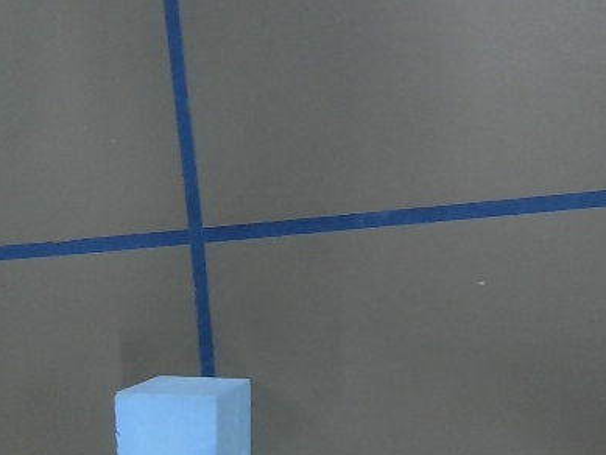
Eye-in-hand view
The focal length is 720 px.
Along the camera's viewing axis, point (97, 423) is 48.6 cm out.
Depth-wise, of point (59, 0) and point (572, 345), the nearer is point (572, 345).
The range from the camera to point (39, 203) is 50.2 cm.
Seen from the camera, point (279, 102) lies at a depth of 46.6 cm.
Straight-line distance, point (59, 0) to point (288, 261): 23.5 cm.
